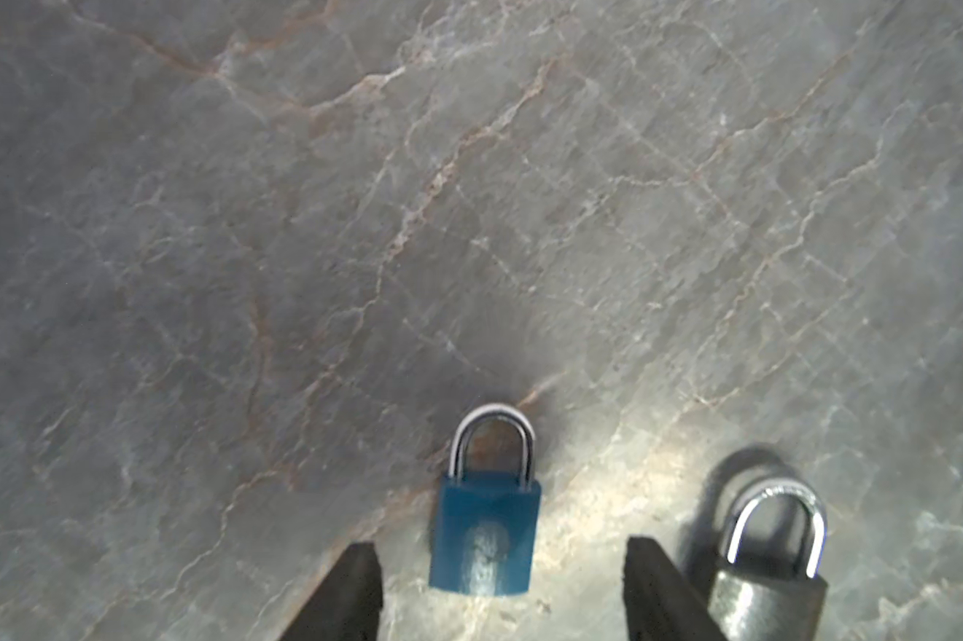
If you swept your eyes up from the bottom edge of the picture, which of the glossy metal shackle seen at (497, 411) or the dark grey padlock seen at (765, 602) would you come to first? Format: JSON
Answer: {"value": "the dark grey padlock"}
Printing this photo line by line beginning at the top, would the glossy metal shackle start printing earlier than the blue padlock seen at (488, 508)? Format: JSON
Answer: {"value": "yes"}
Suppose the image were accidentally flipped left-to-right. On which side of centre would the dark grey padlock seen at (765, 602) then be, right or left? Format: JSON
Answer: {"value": "left"}
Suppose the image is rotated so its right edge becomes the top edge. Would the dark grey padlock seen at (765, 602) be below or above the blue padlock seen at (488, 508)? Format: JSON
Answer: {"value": "above"}
